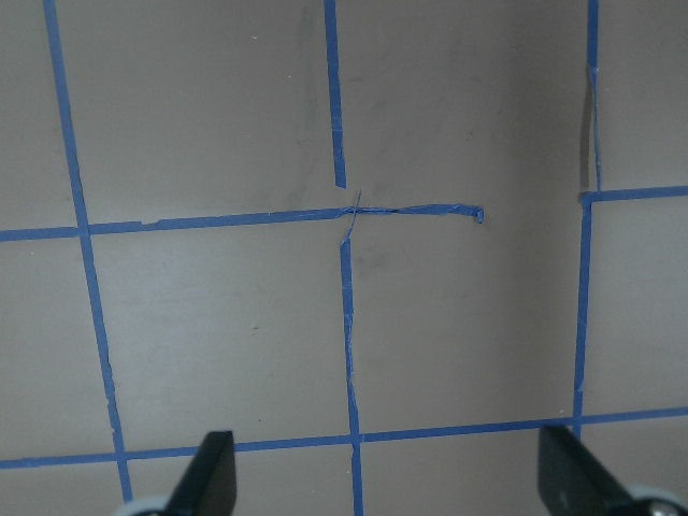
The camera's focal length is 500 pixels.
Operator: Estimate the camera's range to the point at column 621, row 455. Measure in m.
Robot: 0.546
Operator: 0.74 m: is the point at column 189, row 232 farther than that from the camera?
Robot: No
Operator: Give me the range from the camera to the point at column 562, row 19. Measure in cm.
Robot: 44.6
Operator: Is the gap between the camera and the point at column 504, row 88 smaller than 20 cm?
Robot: No
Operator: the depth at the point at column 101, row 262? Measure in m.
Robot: 0.476
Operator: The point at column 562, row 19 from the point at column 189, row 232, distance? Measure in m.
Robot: 0.392
